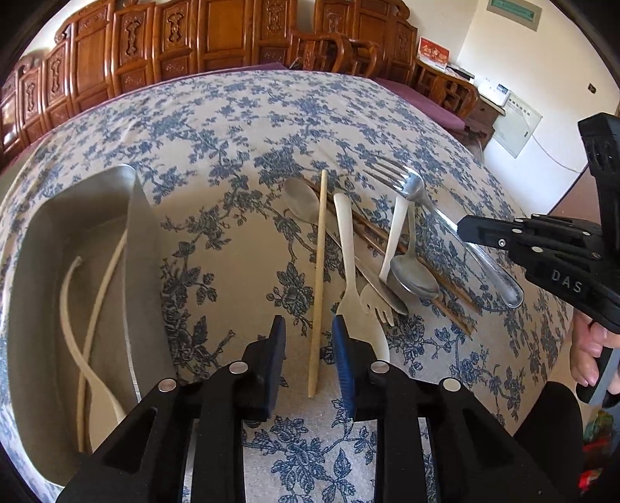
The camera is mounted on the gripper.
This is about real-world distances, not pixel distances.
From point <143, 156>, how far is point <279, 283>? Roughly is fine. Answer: Approximately 24 centimetres.
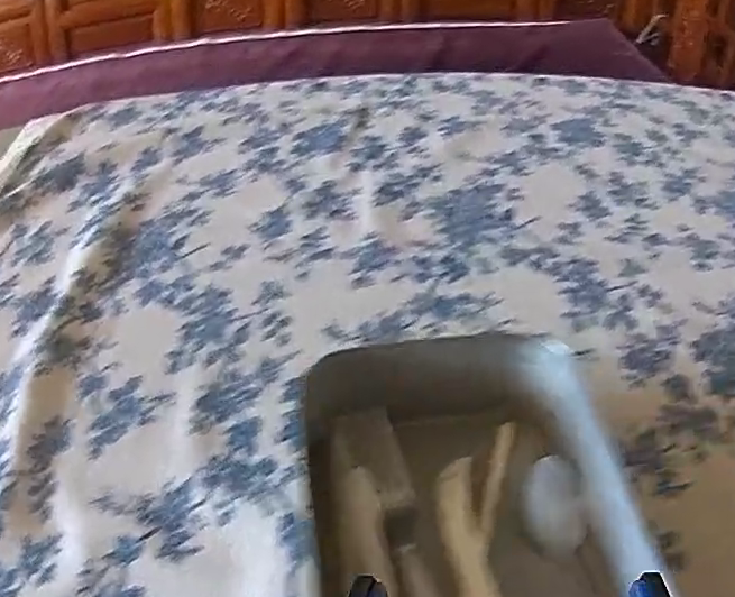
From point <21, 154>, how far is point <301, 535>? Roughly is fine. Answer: Approximately 53 centimetres.
